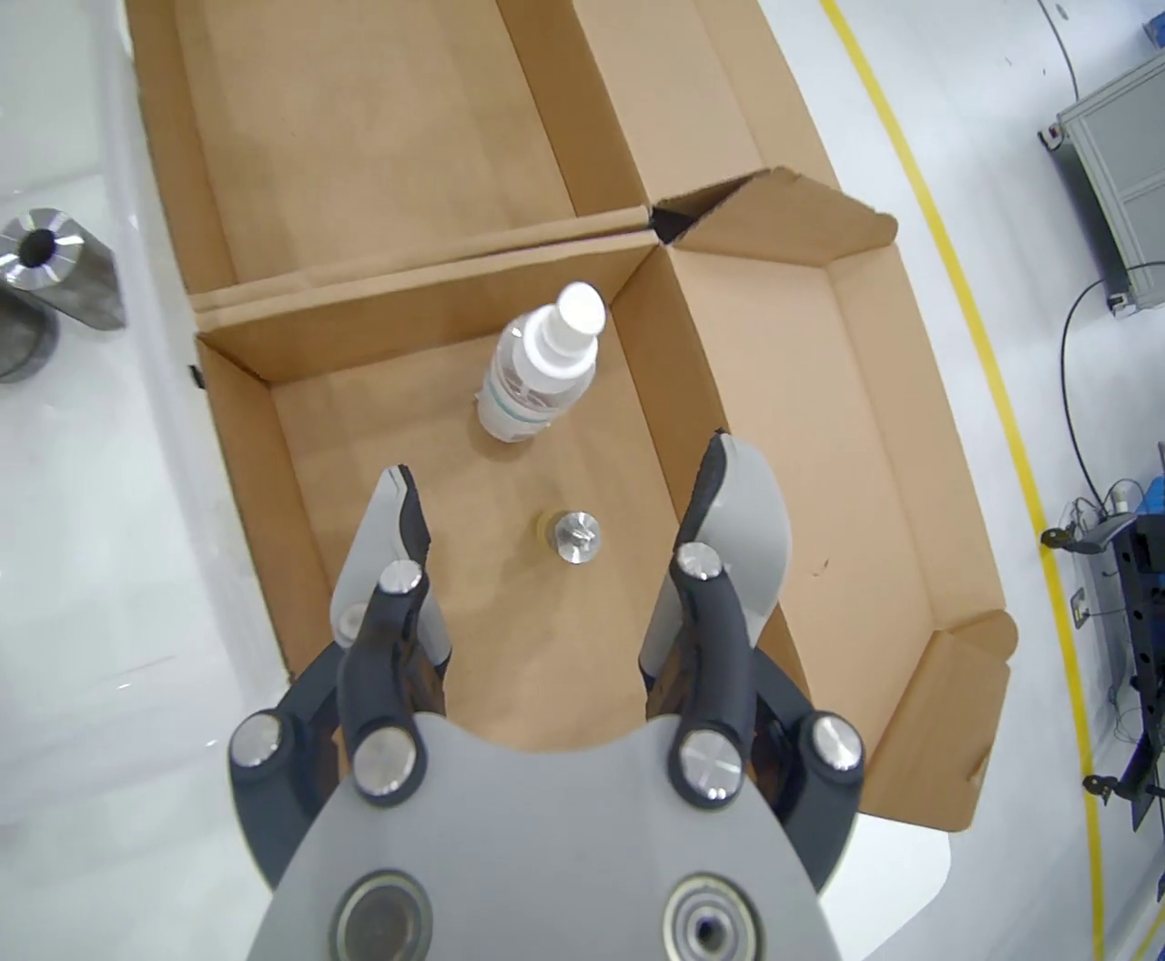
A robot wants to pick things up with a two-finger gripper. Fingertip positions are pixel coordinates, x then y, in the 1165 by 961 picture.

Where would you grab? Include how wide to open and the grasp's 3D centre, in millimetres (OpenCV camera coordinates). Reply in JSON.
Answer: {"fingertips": [[569, 578], [582, 491]], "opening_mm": 51, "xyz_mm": [4, 42, 259]}

